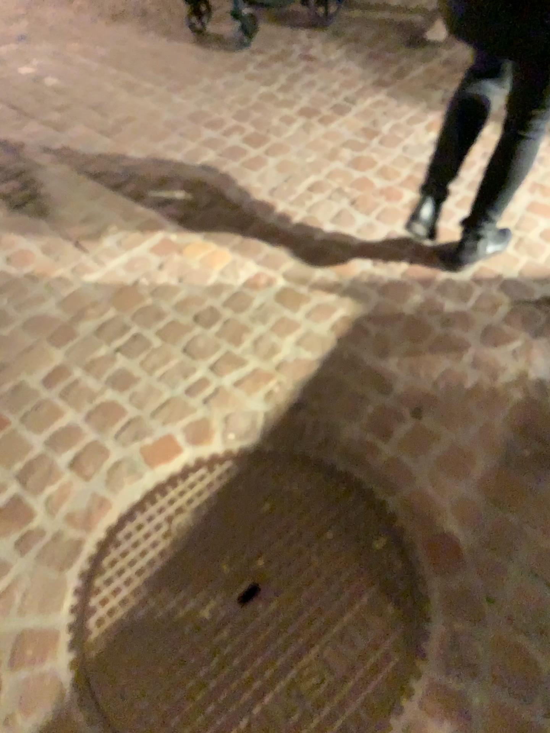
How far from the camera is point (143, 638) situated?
123 cm

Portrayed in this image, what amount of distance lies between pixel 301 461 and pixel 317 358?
1.13 feet

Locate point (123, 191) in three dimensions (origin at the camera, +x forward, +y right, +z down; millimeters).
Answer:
(2350, -571, -634)

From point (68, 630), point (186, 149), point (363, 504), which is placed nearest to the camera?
point (68, 630)

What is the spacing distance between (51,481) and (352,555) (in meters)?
0.74

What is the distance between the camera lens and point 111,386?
5.56 feet

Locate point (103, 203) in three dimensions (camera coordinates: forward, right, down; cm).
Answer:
(230, -63, -58)

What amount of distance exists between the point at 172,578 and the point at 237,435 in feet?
1.28

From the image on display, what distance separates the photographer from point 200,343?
1.79m

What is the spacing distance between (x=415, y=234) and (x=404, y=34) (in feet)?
6.13

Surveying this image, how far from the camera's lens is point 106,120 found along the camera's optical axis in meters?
2.70

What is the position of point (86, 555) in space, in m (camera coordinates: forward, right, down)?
(1.36, -0.41, 0.43)

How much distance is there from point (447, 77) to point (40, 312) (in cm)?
214

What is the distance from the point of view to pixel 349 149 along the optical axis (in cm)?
250

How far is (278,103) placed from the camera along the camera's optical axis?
279 centimetres

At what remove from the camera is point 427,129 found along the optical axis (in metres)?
2.58

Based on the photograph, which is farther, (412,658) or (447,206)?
(447,206)

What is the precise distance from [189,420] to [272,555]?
432 mm

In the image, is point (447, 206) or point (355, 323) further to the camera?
point (447, 206)

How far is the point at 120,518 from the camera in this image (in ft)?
4.65

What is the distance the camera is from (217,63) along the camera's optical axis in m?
3.06

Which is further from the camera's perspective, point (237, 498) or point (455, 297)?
point (455, 297)

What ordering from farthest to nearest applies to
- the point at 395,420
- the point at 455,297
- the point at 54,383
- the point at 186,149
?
1. the point at 186,149
2. the point at 455,297
3. the point at 54,383
4. the point at 395,420
